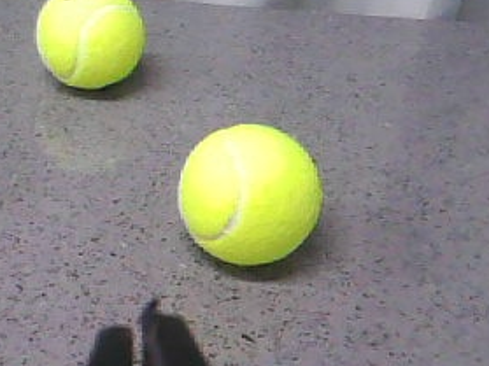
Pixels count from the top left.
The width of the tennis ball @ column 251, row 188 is 7 cm.
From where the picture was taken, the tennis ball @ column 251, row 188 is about 38 cm away.
